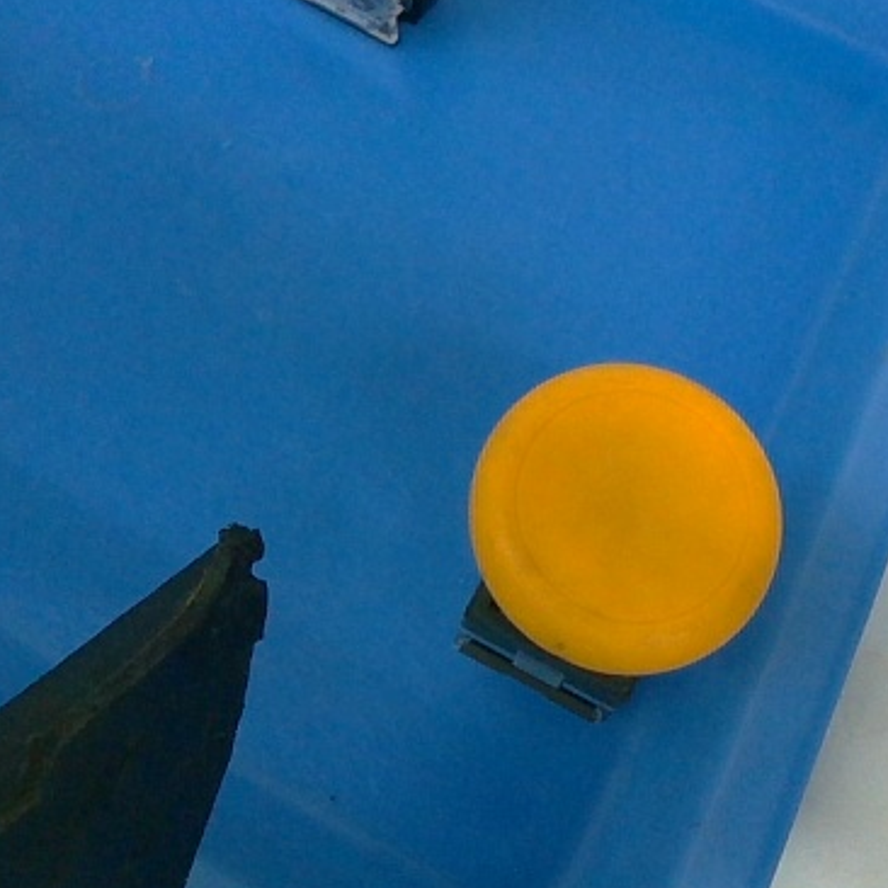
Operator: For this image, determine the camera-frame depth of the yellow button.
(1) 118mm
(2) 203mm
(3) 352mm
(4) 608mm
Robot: 1
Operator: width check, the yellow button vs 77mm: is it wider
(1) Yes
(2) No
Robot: 2
